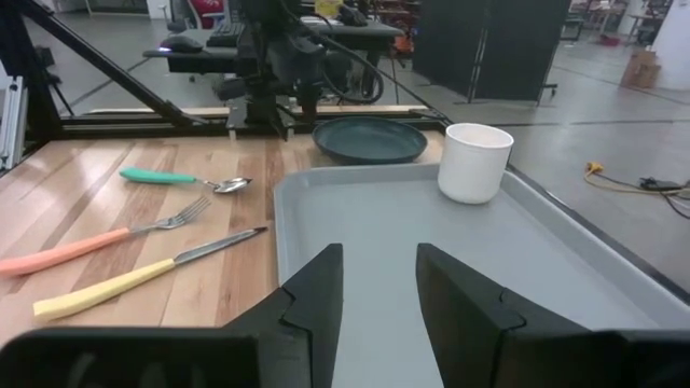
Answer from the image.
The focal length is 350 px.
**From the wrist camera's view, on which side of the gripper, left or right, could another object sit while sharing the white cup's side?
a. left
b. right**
b.

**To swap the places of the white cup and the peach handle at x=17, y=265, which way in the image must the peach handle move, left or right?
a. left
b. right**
b.

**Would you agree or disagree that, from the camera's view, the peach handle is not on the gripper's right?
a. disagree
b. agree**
b.

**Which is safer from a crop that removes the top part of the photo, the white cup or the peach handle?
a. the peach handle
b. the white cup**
a.

